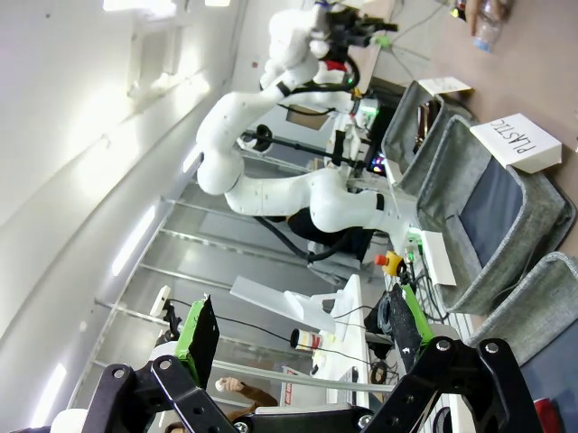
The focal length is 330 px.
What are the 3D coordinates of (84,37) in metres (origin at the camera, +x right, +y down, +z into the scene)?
(-1.487, -1.415, 1.847)

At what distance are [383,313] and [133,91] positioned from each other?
2.910 m

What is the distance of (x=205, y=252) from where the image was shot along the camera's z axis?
3617 millimetres

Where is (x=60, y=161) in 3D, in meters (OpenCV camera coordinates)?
(-1.636, -0.479, 1.997)

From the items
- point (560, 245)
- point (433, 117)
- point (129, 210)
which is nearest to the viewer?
point (560, 245)

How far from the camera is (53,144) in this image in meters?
1.889

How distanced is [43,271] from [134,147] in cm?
154.2

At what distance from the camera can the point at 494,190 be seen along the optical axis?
1.501 feet

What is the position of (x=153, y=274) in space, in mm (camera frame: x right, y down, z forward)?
(-1359, 507, 3239)

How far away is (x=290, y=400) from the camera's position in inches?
38.27

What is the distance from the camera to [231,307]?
3.170 meters

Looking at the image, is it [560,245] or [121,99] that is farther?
[121,99]

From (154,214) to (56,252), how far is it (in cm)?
164.4

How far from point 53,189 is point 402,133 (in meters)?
2.337

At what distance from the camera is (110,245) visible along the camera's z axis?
2.922 metres

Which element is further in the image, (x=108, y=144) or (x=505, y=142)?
(x=108, y=144)

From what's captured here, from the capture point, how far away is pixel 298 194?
36.42 inches

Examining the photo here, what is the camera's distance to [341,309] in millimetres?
1121

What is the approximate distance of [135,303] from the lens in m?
2.953

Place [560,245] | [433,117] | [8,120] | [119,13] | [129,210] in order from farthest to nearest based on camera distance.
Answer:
[129,210]
[119,13]
[8,120]
[433,117]
[560,245]

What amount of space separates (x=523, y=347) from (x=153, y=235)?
3639 mm

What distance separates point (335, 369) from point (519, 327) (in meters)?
0.861

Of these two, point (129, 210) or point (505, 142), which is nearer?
point (505, 142)
